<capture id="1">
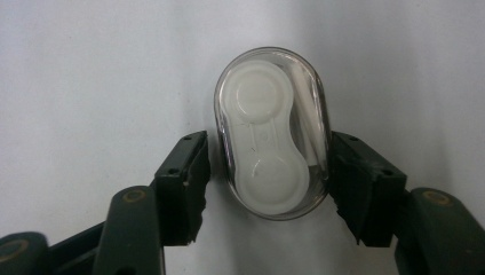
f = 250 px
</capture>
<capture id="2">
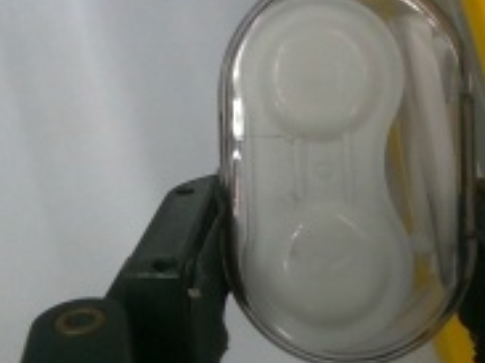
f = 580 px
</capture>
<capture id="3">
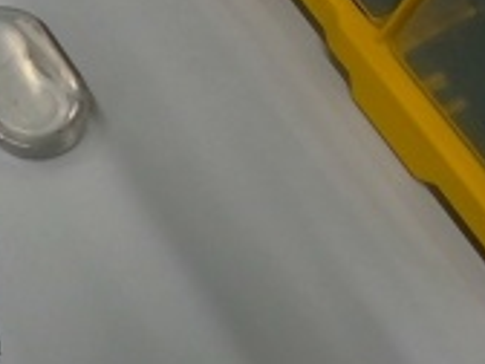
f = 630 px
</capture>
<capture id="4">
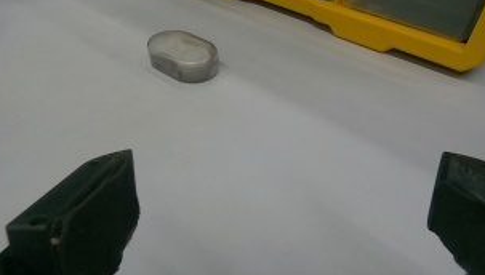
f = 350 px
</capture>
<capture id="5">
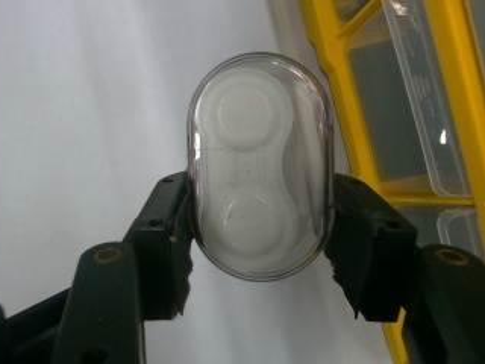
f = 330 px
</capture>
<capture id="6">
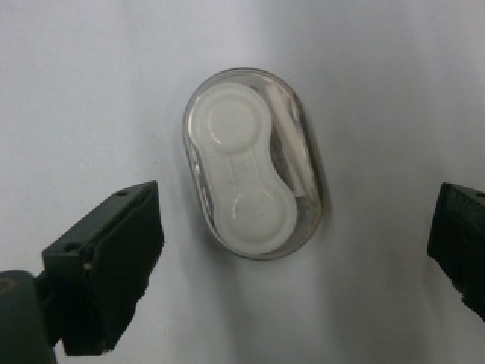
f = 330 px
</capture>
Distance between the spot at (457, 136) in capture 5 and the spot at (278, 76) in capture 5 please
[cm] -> 13.1 cm
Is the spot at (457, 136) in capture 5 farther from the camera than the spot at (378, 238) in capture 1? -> yes
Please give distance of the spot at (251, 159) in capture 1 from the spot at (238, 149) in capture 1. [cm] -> 0.6 cm
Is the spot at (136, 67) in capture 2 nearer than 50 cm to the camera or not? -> yes
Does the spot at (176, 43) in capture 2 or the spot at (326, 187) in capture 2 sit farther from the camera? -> the spot at (176, 43) in capture 2
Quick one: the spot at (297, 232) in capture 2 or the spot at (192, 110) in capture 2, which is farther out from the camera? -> the spot at (192, 110) in capture 2
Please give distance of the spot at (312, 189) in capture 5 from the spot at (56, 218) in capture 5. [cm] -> 21.7 cm
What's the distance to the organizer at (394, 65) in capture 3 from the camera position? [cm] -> 29.1 cm
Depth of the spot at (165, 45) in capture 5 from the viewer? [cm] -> 24.8 cm
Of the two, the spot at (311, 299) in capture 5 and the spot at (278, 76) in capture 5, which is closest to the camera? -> the spot at (278, 76) in capture 5
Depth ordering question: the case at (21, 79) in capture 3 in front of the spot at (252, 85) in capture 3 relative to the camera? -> yes
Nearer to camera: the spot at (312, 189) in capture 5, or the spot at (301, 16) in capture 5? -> the spot at (312, 189) in capture 5
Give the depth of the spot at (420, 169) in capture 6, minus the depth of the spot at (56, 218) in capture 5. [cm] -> -10.3 cm
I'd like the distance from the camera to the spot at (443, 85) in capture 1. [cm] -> 10.9 cm
